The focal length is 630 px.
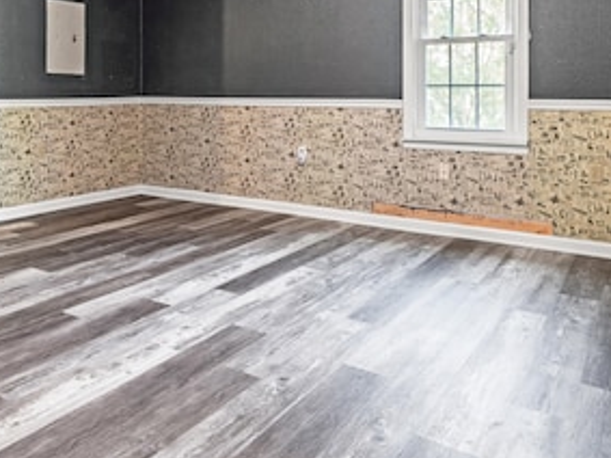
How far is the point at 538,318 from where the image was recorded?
10.3 feet

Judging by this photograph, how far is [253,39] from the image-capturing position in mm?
5588

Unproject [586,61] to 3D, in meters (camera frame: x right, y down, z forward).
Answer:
(1.84, -1.13, 4.23)

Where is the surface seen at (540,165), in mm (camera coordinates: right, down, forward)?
(1598, -461, 4460)

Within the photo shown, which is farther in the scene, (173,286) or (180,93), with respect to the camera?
(180,93)

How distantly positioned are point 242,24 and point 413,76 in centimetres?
177

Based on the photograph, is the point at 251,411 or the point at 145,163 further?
the point at 145,163

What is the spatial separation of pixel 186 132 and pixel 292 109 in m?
1.26

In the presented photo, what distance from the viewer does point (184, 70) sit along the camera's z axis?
6045 millimetres

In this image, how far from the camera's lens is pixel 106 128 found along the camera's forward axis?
5964mm

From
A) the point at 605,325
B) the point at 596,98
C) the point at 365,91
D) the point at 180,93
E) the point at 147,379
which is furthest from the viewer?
the point at 180,93

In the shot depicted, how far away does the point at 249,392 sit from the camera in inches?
90.8

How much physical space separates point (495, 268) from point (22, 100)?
13.1 ft

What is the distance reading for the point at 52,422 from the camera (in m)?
2.04

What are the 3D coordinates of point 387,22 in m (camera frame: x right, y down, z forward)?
(0.64, -1.65, 4.88)

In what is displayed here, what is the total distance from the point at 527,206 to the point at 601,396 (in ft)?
7.65

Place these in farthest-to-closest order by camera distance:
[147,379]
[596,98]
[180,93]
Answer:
[180,93]
[596,98]
[147,379]

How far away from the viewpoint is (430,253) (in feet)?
14.1

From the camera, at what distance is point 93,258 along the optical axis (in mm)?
3961

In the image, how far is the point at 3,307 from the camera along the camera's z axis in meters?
3.03

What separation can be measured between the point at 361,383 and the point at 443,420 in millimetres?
342

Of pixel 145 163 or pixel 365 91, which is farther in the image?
pixel 145 163

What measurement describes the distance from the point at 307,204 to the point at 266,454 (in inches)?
144
